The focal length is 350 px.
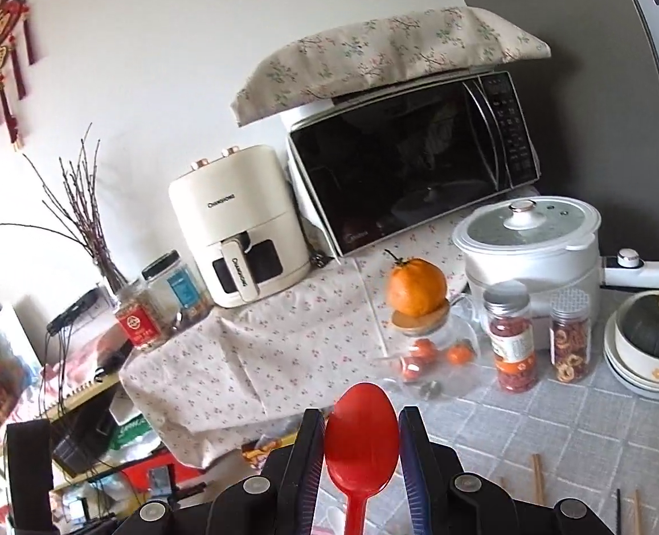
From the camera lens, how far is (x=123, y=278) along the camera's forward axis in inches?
33.39

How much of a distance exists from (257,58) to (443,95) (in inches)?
20.79

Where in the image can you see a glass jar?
[436,362]

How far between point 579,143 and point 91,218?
3.941ft

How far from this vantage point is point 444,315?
43.4cm

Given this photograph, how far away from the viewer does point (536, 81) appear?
653 mm

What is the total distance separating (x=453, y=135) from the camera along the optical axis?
0.59m

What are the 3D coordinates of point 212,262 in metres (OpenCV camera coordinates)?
(-0.228, -0.016, 0.663)

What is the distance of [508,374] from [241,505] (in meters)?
0.43

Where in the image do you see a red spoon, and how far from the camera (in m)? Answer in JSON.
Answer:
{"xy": [361, 447], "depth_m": 0.100}

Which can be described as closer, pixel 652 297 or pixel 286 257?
pixel 652 297

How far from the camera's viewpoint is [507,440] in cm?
34.4

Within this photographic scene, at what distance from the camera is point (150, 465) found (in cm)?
78.1

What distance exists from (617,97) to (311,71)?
58.1cm

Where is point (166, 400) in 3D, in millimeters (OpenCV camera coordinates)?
(-381, 285, 697)

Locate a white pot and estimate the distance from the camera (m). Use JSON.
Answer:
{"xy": [532, 248], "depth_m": 0.384}

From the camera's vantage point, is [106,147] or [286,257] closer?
[286,257]

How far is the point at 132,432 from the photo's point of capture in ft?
2.38

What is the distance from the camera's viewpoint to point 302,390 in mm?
707

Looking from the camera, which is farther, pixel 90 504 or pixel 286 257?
pixel 90 504
